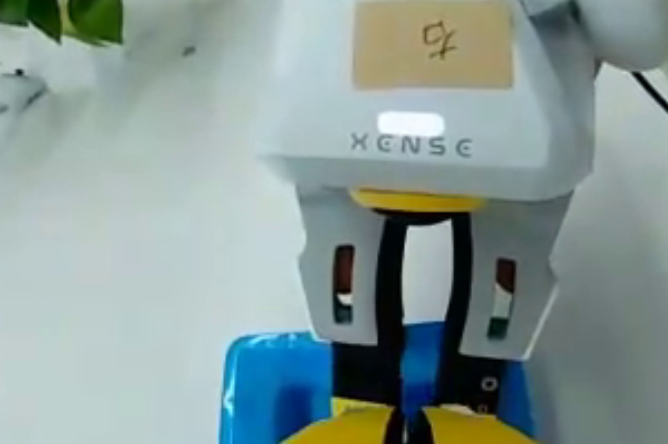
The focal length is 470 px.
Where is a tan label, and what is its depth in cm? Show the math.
Location: (447, 43)
Edges: (354, 43), (512, 43)
Apparent size = 512 - 354 = 158 px
True size: about 2.6 cm
Depth = focal length * true size / apparent size = 470 * 2.6 / 158 = 7.7 cm
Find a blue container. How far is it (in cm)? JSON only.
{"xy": [278, 373], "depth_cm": 20.3}
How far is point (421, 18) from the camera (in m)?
0.074
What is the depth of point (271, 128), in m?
0.078
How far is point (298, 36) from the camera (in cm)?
7.8
